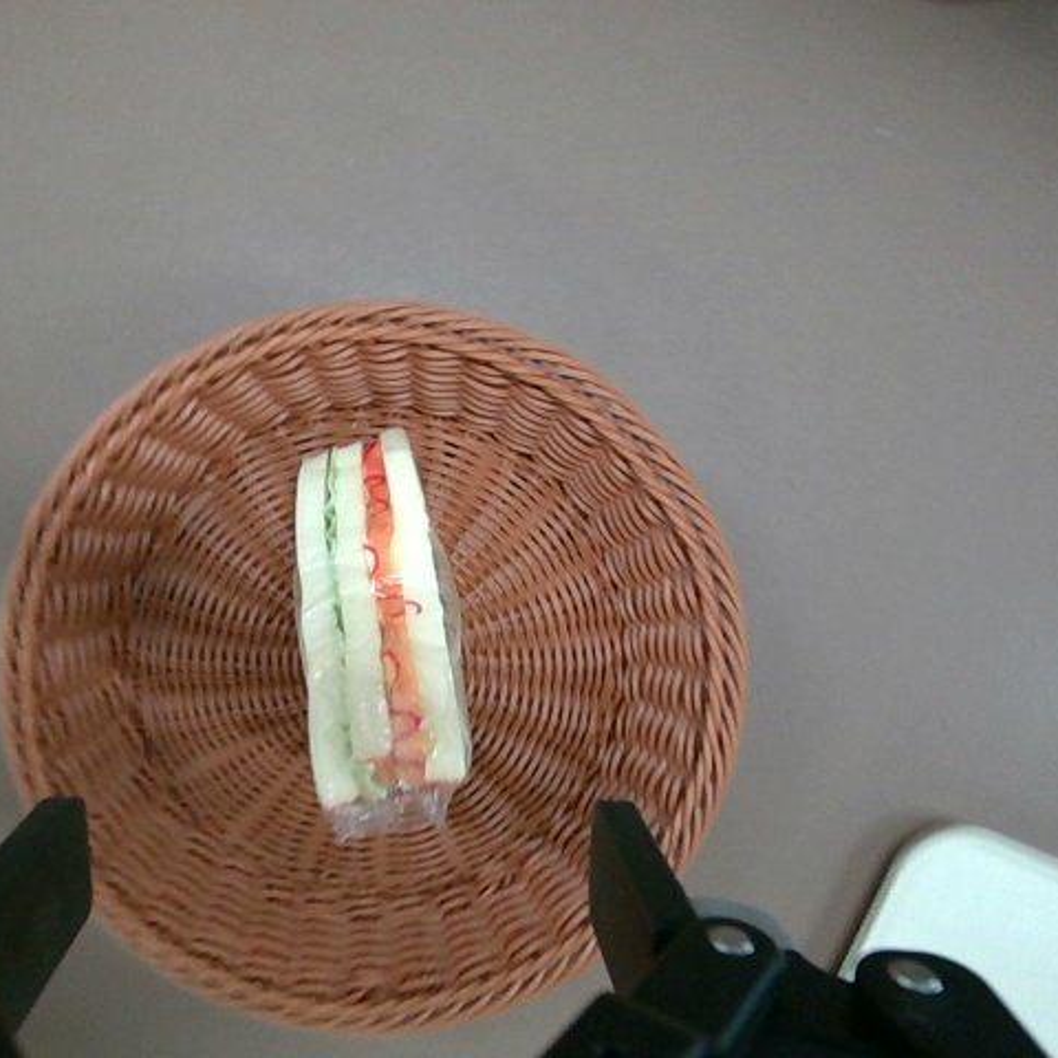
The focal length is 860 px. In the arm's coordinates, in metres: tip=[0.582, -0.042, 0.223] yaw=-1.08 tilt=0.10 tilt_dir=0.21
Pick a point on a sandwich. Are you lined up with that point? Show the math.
Sandwich: pixel (378, 640)
Where the gripper would land: (360, 680)
Gap right in the image ≈ 0.006 m
Gap up in the image ≈ 0.011 m
Image right, in the arm's axes = (cos(yaw), sin(yaw)) = (cos(-1.08), sin(-1.08)) = (0.471, -0.882)
Image up, in the arm's axes = (-sin(yaw), cos(yaw)) = (0.882, 0.471)
Move = gap right · image right + gap up · image up = 0.006 · (0.471, -0.882) + 0.011 · (0.882, 0.471) = (0.013, 0.000) m
New position = tip + move = (0.582, -0.042) + (0.013, 0.000) = (0.595, -0.042) m
Length of the move = √(0.013² + 0.000²) = 0.013 m
Lined up (within 0.02 m)? 0.013 < 0.02, so yes
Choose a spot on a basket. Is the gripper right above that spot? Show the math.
Basket: pixel (139, 662)
Where the gripper would land: (360, 680)
Gap right in the image ≈ -0.099 m
Gap up in the image ≈ -0.014 m, after correcting for the viewing angle (in raw pixels, the point is above the landing spot)
Image right, in the arm's axes = (cos(yaw), sin(yaw)) = (cos(-1.08), sin(-1.08)) = (0.471, -0.882)
Image up, in the arm's axes = (-sin(yaw), cos(yaw)) = (0.882, 0.471)
Move = gap right · image right + gap up · image up = -0.099 · (0.471, -0.882) + (-0.014) · (0.882, 0.471) = (-0.059, 0.081) m
New position = tip + move = (0.582, -0.042) + (-0.059, 0.081) = (0.523, 0.039) m
Length of the move = √((-0.059)² + 0.081²) = 0.100 m
Lined up (within 0.02 m)? 0.100 ≥ 0.02, so no
